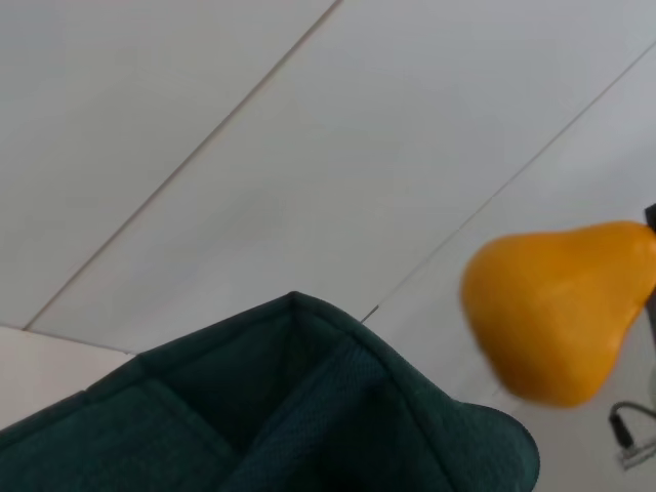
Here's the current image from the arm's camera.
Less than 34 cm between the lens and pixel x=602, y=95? No.
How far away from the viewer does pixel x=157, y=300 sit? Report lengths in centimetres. 48.8 cm, roughly.
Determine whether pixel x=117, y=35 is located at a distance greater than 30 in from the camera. No.
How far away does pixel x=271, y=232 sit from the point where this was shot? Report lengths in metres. I'd estimate 0.506 m.
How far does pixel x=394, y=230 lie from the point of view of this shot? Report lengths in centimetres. Somewhere near 61.6 cm.
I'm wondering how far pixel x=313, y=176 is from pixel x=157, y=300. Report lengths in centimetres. 15.5 cm or so.
